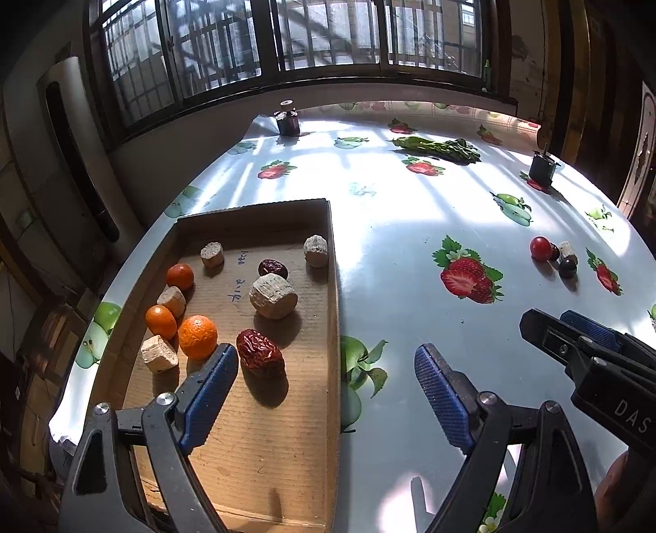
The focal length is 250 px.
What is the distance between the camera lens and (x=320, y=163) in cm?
42.7

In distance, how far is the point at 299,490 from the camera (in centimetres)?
11.7

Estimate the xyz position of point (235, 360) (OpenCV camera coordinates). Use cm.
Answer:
(-4.2, 3.9, 10.7)

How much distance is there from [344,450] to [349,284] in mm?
143

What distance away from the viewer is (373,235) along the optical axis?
10.86 inches

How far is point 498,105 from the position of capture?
2.957 ft

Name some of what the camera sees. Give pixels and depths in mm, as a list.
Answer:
- cardboard tray (334, 287): 191 mm

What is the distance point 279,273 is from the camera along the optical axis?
0.224 metres

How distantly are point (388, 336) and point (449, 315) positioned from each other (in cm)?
6.0

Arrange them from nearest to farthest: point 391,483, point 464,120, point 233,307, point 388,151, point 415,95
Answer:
point 391,483
point 233,307
point 388,151
point 464,120
point 415,95

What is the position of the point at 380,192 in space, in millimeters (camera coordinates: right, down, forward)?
(76, -119, 338)

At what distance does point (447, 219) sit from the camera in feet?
0.937

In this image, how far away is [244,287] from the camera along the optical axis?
23.6 cm

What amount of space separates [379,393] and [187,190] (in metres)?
0.420

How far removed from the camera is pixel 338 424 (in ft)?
0.387

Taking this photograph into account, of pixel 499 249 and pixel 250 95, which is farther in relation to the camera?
pixel 250 95

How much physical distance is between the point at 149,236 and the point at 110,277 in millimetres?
1864

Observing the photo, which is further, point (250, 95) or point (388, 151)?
point (250, 95)
